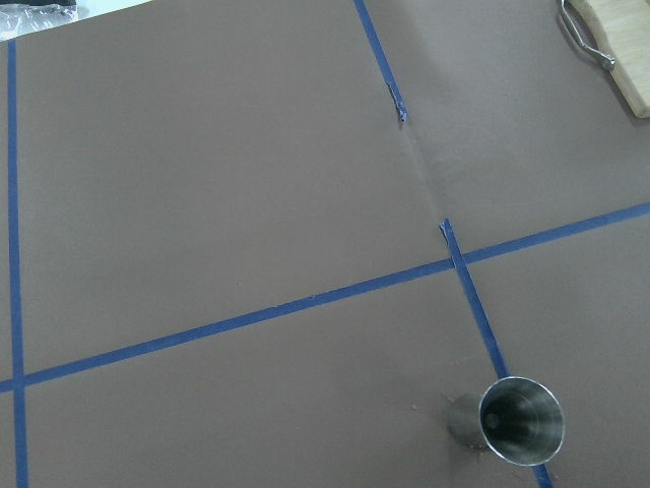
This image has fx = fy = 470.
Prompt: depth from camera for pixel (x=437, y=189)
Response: approximately 44.5 centimetres

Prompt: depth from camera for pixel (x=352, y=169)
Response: approximately 45.9 centimetres

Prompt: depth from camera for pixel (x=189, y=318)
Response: approximately 42.2 centimetres

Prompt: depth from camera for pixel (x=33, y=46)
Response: approximately 54.8 centimetres

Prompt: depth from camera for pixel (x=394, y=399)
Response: approximately 38.5 centimetres

